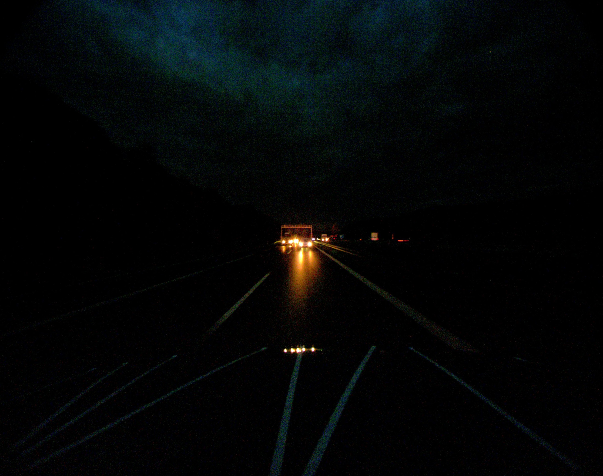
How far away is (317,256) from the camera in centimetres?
1774

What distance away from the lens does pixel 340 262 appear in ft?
44.4

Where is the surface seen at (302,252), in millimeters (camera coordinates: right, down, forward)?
(-30, 1335, 23552)

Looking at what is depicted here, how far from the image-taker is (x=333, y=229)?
2300 cm

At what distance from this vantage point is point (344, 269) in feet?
35.9

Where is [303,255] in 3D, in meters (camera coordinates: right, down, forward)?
(0.03, 1.41, 19.53)

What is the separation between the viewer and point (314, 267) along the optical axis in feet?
38.9

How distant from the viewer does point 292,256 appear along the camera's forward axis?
762 inches

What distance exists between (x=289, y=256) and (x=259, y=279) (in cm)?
1079

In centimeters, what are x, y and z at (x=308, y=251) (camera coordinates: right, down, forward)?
(69, 133, 2464)

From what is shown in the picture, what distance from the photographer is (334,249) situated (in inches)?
960

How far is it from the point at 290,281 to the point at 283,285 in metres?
0.65

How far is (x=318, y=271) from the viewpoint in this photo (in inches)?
401

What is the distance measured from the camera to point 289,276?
9.18 m
